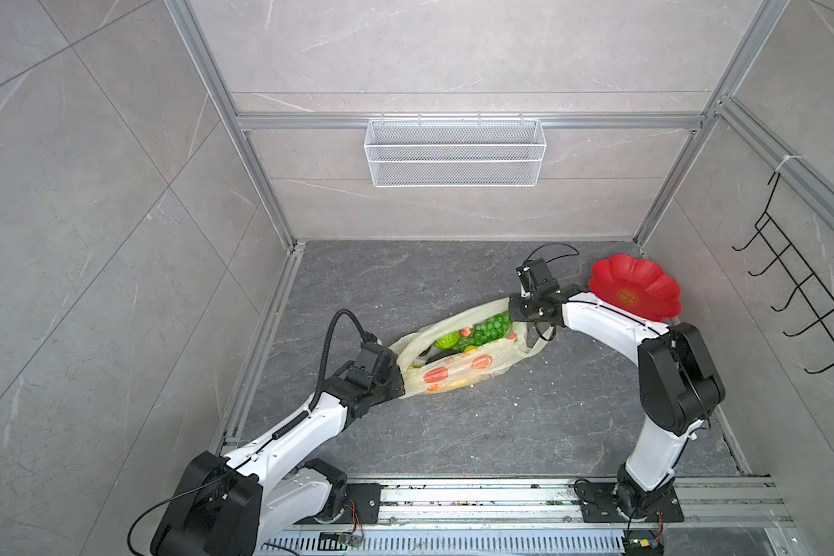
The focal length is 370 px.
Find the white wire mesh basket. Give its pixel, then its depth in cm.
(410, 157), 90.1 cm
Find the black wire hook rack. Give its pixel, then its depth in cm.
(770, 228), 77.4 cm
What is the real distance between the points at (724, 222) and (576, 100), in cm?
47.6
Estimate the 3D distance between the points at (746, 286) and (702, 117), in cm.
43.5
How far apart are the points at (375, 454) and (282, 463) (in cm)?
37.4
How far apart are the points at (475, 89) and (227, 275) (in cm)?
77.4
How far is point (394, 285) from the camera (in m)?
1.114
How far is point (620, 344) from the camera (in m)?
0.571
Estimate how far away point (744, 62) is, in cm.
82.6
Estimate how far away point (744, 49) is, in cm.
81.2
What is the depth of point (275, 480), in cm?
47.4
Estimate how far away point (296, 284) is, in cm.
112.6
